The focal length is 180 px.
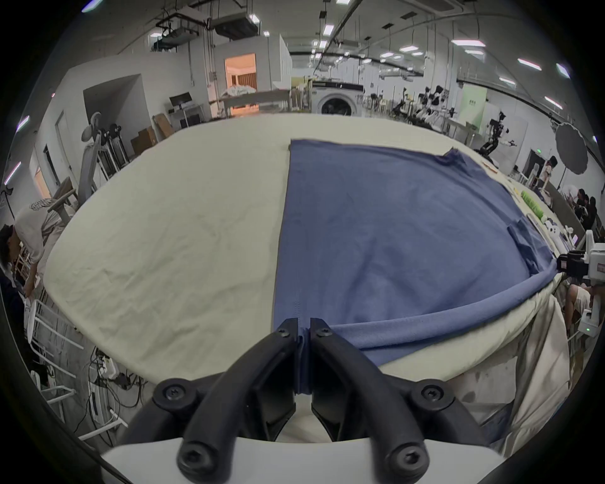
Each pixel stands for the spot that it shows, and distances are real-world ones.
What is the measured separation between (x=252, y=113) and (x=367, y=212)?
20.918 feet

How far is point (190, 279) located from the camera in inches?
6.13

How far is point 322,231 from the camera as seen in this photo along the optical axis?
0.655 feet

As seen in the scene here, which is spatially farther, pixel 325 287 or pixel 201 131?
pixel 201 131

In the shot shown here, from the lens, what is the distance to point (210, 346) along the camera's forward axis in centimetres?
11.8

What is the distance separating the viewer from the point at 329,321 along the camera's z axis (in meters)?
0.141

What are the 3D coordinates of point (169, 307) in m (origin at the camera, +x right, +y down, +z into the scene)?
(-0.129, 0.064, 0.135)

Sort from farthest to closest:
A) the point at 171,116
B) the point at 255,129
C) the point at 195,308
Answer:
the point at 171,116 → the point at 255,129 → the point at 195,308

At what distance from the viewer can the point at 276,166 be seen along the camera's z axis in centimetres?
32.0

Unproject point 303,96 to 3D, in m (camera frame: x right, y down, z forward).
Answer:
(0.032, -5.309, 5.082)

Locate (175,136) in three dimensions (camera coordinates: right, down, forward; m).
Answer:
(-0.701, -0.579, 0.702)

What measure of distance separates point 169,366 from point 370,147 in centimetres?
53.5

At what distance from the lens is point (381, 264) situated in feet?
0.580

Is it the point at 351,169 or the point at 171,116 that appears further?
the point at 171,116

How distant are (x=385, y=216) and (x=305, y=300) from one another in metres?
0.151

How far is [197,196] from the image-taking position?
25.9 cm

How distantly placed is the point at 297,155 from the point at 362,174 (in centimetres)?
14.2

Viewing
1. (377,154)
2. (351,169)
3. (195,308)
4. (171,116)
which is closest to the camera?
(195,308)

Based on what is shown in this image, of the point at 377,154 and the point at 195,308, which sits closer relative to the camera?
the point at 195,308

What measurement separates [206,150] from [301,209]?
418mm

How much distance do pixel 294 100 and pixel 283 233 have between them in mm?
7172

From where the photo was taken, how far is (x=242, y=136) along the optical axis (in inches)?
20.12

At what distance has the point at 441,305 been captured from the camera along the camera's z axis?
14.4 cm
